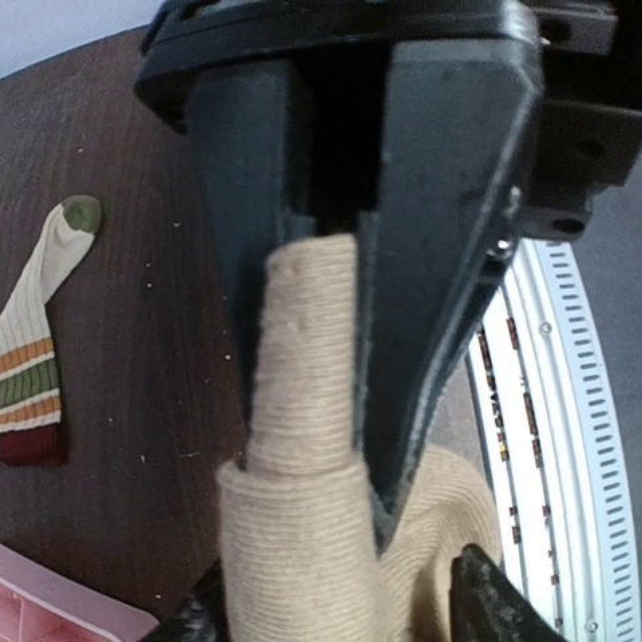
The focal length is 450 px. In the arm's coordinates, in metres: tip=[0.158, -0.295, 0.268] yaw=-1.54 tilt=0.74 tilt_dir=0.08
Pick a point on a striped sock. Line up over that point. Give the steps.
Striped sock: pixel (18, 340)
Where the gripper would land: (353, 568)
Error right in the picture ≈ -0.345 m
Error up in the picture ≈ 0.128 m
Picture right, in the arm's axes = (cos(yaw), sin(yaw)) = (cos(-1.54), sin(-1.54)) = (0.031, -1.000)
Picture up, in the arm's axes = (-sin(yaw), cos(yaw)) = (1.000, 0.031)
Move = error right · picture right + error up · picture up = -0.345 · (0.031, -1.000) + 0.128 · (1.000, 0.031) = (0.117, 0.349) m
New position = tip + move = (0.158, -0.295) + (0.117, 0.349) = (0.275, 0.054) m
Distance to move = √(0.117² + 0.349²) = 0.368 m
Lined up before moving (within 0.02 m)? 0.368 ≥ 0.02, so no
